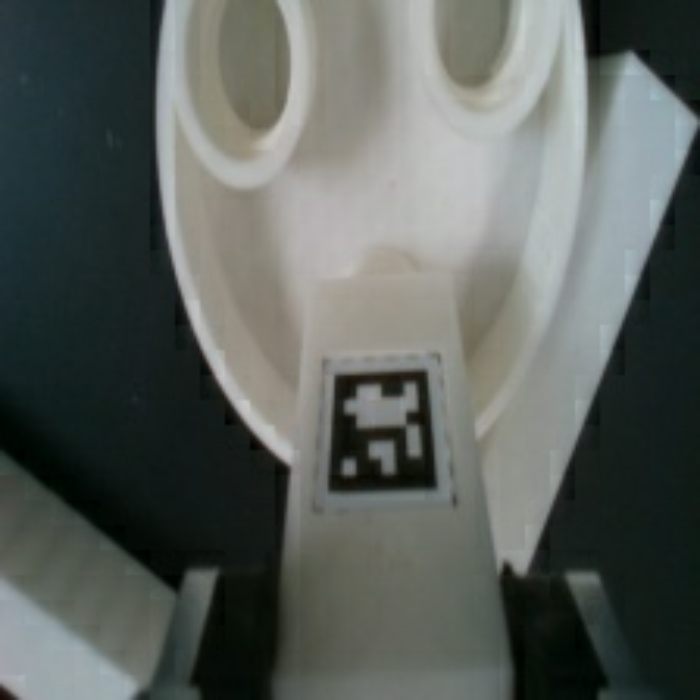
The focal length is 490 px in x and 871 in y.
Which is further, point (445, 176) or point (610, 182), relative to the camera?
point (445, 176)

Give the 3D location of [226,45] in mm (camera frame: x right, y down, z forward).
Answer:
(-36, -47, 138)

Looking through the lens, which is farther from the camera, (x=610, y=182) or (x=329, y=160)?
(x=329, y=160)

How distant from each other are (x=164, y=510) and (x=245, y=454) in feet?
0.10

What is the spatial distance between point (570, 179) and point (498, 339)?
31 millimetres

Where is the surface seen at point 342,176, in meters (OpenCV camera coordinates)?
(-0.004, -0.029, 0.150)

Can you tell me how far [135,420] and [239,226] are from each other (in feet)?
0.17

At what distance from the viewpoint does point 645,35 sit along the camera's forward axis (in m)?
0.15

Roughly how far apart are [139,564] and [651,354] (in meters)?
0.18

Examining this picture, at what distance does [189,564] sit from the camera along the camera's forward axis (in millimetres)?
174

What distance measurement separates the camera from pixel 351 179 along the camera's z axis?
0.15m

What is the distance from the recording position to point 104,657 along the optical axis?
146 millimetres

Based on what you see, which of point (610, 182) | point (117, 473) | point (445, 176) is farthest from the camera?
point (117, 473)

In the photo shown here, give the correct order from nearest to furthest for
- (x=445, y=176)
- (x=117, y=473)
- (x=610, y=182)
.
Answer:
(x=610, y=182), (x=445, y=176), (x=117, y=473)

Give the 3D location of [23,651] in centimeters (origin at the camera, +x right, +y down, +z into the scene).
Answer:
(-9.8, 5.1, 14.6)

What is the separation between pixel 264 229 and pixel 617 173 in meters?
0.10

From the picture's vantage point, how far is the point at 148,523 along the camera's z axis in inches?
6.75

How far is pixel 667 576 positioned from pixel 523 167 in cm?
10.0

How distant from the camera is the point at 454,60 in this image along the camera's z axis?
141 mm

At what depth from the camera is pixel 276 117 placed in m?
0.14

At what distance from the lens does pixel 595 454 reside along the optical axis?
16.6cm

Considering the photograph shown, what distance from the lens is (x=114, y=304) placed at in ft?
0.53

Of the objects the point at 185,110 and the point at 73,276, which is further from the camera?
the point at 73,276
